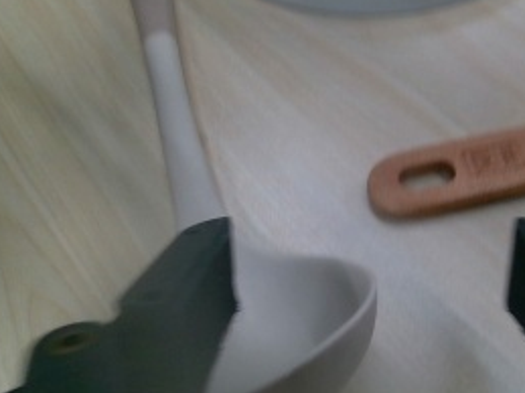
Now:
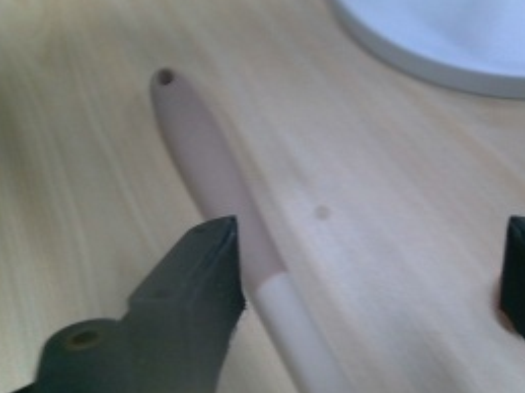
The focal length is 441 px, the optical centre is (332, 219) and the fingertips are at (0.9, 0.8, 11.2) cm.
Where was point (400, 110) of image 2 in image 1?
[276, 39]
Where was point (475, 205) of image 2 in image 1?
[357, 121]
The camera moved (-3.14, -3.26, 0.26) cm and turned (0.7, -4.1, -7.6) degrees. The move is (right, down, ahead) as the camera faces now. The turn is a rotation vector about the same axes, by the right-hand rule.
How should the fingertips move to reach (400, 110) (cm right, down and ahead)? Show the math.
Match in image 1: (276, 39)
Lens distortion: small
With the camera's turn undone = (276, 39) rotated by (-0.7, 4.1, 7.6) degrees = (332, 42)
Shift in x = 332 - 400 = -68 px
Pixels from centre = 332 - 332 = 0 px
Depth = (focal length * move right - pixels from centre * move ahead) / shift = (441 * (-3.14) - 0 * 0.26) / (-68) = (-1384.74 - 0) / (-68) = -1384.74 / (-68) = 20.4 cm
Right of the camera = (x - centre x) * depth / focal length = (400 - 332) * 20.4 / 441 = 3.1 cm
Down from the camera = (y - centre y) * depth / focal length = (110 - 219) * 20.4 / 441 = -5.0 cm
Offset = (right, down, depth) - fingertips = (3.1, -5.0, 20.4) - (0.9, 0.8, 11.2) = (2.2, -5.8, 9.2) cm
Between the fingers? no
